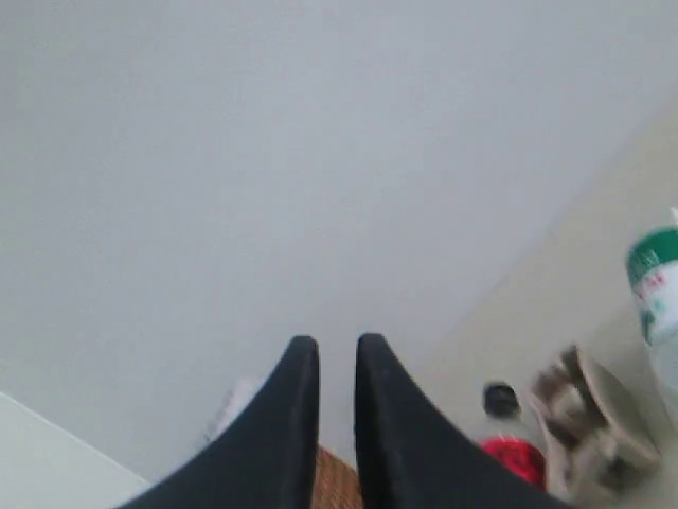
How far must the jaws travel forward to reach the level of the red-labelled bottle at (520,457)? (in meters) approx. 0.219 meters
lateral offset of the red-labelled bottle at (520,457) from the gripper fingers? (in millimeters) 145 millimeters right
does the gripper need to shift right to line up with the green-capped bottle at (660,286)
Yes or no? yes
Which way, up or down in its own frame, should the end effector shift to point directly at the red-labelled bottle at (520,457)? down
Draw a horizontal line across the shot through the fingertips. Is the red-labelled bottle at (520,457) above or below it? below
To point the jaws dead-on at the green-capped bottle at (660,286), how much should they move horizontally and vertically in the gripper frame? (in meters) 0.210 meters right and 0.079 meters down
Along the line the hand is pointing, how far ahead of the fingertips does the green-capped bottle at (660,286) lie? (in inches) approx. 7.9 inches
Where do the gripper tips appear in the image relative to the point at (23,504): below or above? above
